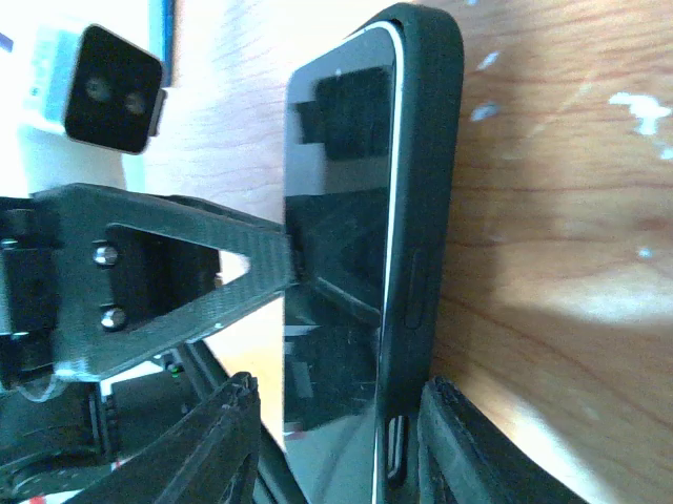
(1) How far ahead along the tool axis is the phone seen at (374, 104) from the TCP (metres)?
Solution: 0.021
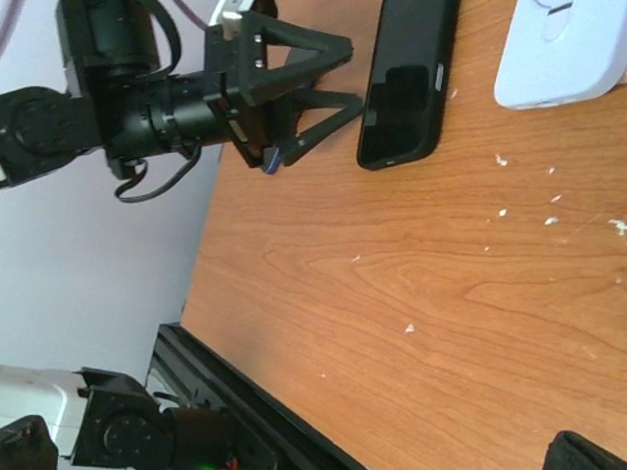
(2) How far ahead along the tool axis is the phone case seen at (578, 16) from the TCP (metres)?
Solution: 0.202
